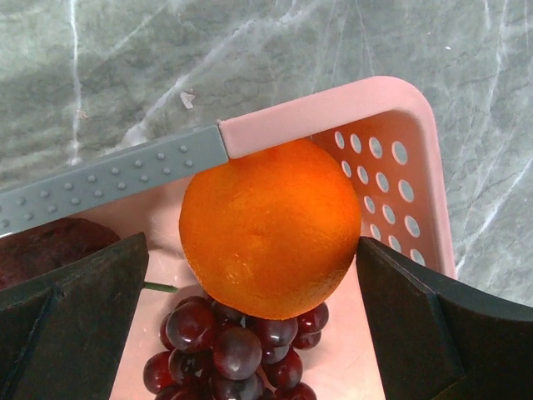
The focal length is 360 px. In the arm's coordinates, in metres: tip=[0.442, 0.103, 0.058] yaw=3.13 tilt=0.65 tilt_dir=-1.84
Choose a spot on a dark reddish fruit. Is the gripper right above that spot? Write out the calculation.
Dark reddish fruit: at (237, 345)
Spot straight below the gripper: (251, 243)
Gap right in the picture ~ -0.009 m
Gap up in the picture ~ -0.039 m
Picture right, in the arm's axes = (cos(yaw), sin(yaw)) = (cos(3.13), sin(3.13)) = (-1.000, 0.012)
Picture up, in the arm's axes = (-sin(yaw), cos(yaw)) = (-0.012, -1.000)
Move = gap right * picture right + gap up * picture up = -0.009 * (-1.000, 0.012) + (-0.039) * (-0.012, -1.000) = (0.009, 0.039) m
Goal = tip + move = (0.442, 0.103) + (0.009, 0.039) = (0.451, 0.142) m
Distance to move = sqrt(0.009**2 + 0.039**2) = 0.040 m
Lined up (within 0.02 m)? 0.040 >= 0.02, so no
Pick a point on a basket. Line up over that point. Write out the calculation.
Basket: at (117, 183)
Spot straight below the gripper: (251, 243)
Gap right in the picture ~ -0.041 m
Gap up in the picture ~ 0.035 m
Picture right, in the arm's axes = (cos(yaw), sin(yaw)) = (cos(3.13), sin(3.13)) = (-1.000, 0.012)
Picture up, in the arm's axes = (-sin(yaw), cos(yaw)) = (-0.012, -1.000)
Move = gap right * picture right + gap up * picture up = -0.041 * (-1.000, 0.012) + 0.035 * (-0.012, -1.000) = (0.041, -0.035) m
Goal = tip + move = (0.442, 0.103) + (0.041, -0.035) = (0.483, 0.068) m
Distance to move = sqrt(0.041**2 + (-0.035)**2) = 0.054 m
Lined up before moving (within 0.02 m)? 0.054 >= 0.02, so no
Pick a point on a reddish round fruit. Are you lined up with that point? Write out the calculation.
Reddish round fruit: at (191, 324)
Spot straight below the gripper: (251, 243)
Gap right in the picture ~ -0.027 m
Gap up in the picture ~ -0.033 m
Picture right, in the arm's axes = (cos(yaw), sin(yaw)) = (cos(3.13), sin(3.13)) = (-1.000, 0.012)
Picture up, in the arm's axes = (-sin(yaw), cos(yaw)) = (-0.012, -1.000)
Move = gap right * picture right + gap up * picture up = -0.027 * (-1.000, 0.012) + (-0.033) * (-0.012, -1.000) = (0.027, 0.033) m
Goal = tip + move = (0.442, 0.103) + (0.027, 0.033) = (0.469, 0.136) m
Distance to move = sqrt(0.027**2 + 0.033**2) = 0.043 m
Lined up (within 0.02 m)? 0.043 >= 0.02, so no
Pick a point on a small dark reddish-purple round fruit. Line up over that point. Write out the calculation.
Small dark reddish-purple round fruit: at (311, 324)
Spot straight below the gripper: (251, 243)
Gap right in the picture ~ 0.034 m
Gap up in the picture ~ -0.056 m
Picture right, in the arm's axes = (cos(yaw), sin(yaw)) = (cos(3.13), sin(3.13)) = (-1.000, 0.012)
Picture up, in the arm's axes = (-sin(yaw), cos(yaw)) = (-0.012, -1.000)
Move = gap right * picture right + gap up * picture up = 0.034 * (-1.000, 0.012) + (-0.056) * (-0.012, -1.000) = (-0.033, 0.056) m
Goal = tip + move = (0.442, 0.103) + (-0.033, 0.056) = (0.409, 0.159) m
Distance to move = sqrt((-0.033)**2 + 0.056**2) = 0.065 m
Lined up before moving (within 0.02 m)? 0.065 >= 0.02, so no
